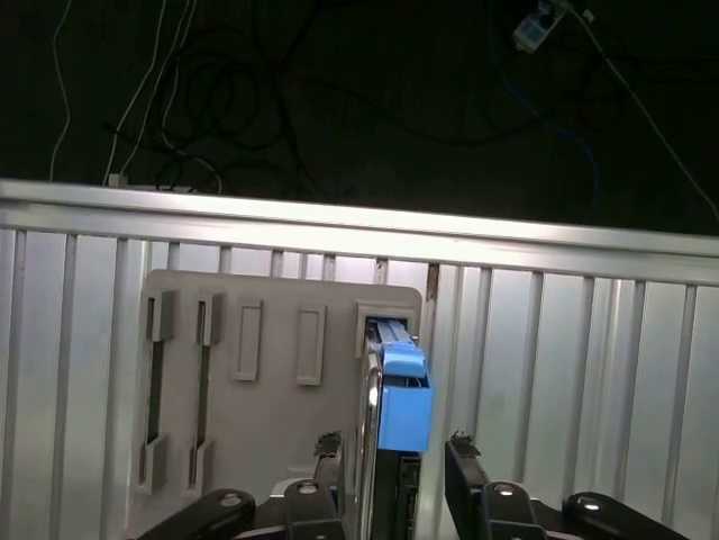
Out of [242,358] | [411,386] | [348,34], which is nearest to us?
[411,386]

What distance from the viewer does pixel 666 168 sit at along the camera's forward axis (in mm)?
1153

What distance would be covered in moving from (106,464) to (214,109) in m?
1.016

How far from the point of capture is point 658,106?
114.2 cm

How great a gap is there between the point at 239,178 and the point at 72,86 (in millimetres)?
521

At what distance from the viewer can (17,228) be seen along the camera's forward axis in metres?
0.337

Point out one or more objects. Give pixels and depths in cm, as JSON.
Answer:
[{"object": "grey slotted stand", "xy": [270, 410], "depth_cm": 33.3}, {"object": "blue-railed dark disk", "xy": [402, 405], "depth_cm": 18.0}]

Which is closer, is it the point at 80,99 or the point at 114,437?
the point at 114,437

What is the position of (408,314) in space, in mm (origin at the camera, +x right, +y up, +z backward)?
(34, -27, -312)

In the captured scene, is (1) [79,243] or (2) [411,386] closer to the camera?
(2) [411,386]

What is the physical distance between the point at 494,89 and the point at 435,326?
3.269 feet

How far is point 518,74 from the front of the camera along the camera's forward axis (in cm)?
113.7

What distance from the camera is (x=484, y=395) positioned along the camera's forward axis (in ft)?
1.116

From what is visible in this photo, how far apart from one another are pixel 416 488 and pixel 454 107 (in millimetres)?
1110

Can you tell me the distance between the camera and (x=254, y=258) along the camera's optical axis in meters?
0.337

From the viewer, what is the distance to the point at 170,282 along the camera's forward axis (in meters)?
0.328

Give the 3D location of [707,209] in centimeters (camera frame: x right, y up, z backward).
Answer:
(92.0, 17.3, -116.1)

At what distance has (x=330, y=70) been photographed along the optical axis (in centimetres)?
113.8
